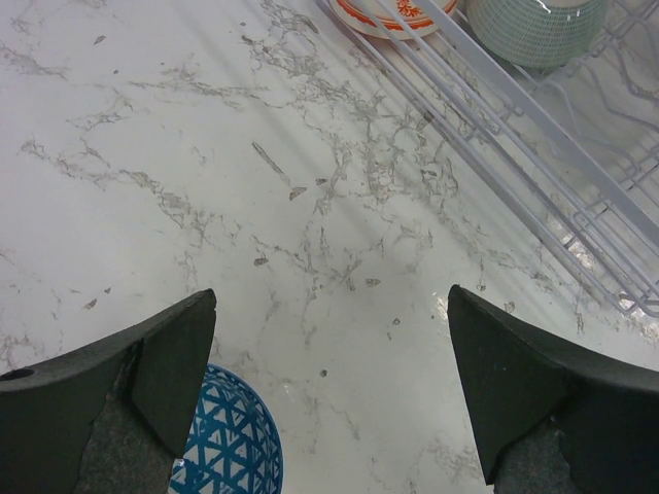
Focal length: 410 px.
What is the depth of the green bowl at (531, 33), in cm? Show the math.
Actual size ≈ 9.0 cm
Edge pixels: (475, 34), (596, 34)
Size in the image = 596 - 475 = 121 px
Depth = focal length × actual size / size in the image = 410 × 9.0 / 121 = 30.5 cm
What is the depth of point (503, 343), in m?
0.100
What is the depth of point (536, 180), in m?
0.329
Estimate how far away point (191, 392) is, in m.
0.122
